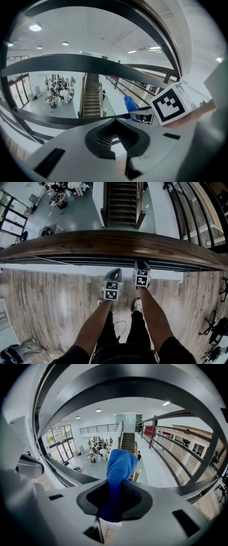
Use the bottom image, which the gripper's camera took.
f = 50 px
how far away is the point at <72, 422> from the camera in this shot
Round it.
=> About 5.53 metres.
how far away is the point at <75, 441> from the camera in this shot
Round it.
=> About 6.72 metres.
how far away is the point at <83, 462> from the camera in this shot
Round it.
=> About 5.63 metres.
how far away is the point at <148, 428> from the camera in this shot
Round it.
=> About 2.06 metres.
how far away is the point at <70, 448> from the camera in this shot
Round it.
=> About 6.27 metres.
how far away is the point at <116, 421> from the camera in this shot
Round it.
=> About 6.76 metres.
